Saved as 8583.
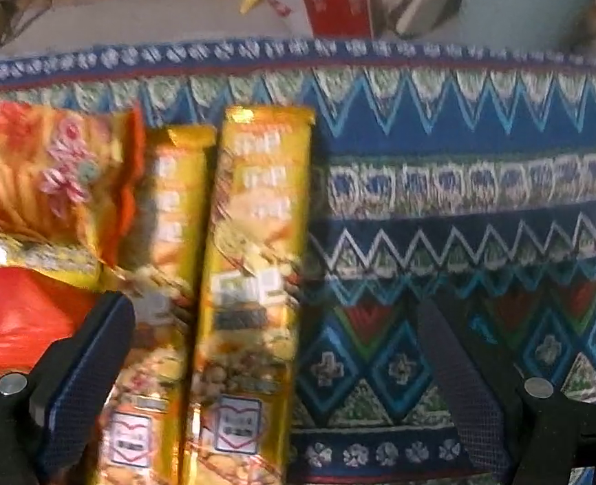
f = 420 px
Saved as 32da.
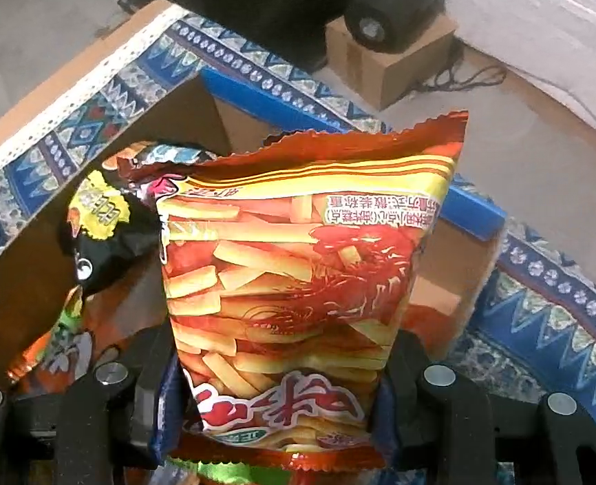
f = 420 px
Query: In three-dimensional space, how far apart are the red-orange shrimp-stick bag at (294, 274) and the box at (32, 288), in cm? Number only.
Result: 24.1
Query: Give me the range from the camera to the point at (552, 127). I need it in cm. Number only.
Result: 75.2
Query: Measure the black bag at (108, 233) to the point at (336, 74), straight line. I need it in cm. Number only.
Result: 78.2
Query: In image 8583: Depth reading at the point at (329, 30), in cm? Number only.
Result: 60.0
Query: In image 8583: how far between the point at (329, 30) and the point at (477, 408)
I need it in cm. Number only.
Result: 63.6
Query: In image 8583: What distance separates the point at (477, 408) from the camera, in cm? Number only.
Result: 7.7
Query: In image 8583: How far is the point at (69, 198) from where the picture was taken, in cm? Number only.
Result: 15.1
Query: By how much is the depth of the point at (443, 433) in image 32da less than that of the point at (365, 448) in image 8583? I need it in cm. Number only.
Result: 11.0
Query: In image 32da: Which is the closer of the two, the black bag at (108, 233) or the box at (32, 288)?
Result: black bag
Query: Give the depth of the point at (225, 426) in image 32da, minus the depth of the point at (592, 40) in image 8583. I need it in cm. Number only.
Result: -58.4
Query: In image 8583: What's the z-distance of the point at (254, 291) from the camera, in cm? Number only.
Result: 16.9
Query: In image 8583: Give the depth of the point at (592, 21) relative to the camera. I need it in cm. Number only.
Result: 67.9
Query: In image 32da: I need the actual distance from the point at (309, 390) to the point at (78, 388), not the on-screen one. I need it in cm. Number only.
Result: 4.7
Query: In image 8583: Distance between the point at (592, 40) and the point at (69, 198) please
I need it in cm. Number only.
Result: 97.9
